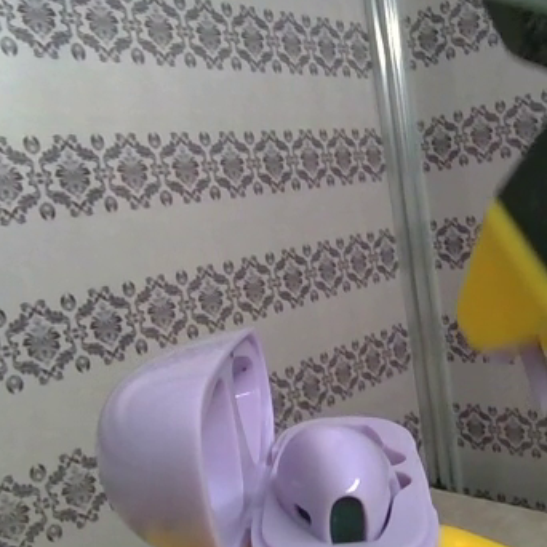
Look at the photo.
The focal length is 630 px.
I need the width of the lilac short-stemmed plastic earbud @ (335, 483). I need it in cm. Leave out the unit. 1.3
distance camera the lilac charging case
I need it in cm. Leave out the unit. 6.1
